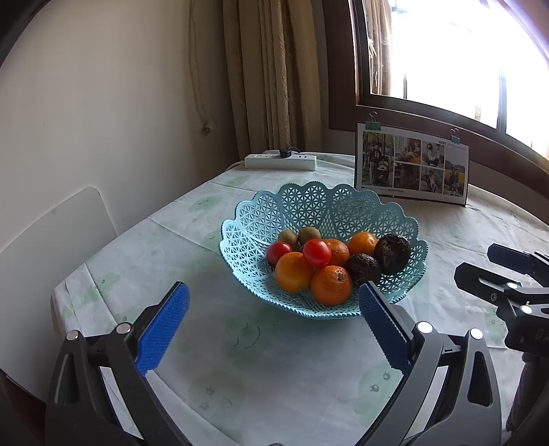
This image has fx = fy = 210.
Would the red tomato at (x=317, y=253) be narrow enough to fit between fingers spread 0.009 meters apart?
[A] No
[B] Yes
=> A
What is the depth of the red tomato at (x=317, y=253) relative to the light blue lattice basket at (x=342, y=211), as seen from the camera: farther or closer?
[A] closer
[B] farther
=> A
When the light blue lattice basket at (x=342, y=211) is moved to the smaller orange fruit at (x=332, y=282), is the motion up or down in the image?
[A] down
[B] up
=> A
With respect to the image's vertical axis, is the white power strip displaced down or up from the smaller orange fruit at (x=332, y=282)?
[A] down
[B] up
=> B
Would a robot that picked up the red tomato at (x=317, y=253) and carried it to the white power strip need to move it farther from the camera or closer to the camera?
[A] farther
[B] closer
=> A
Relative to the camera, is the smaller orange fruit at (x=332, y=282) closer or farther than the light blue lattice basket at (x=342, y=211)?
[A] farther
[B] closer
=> B
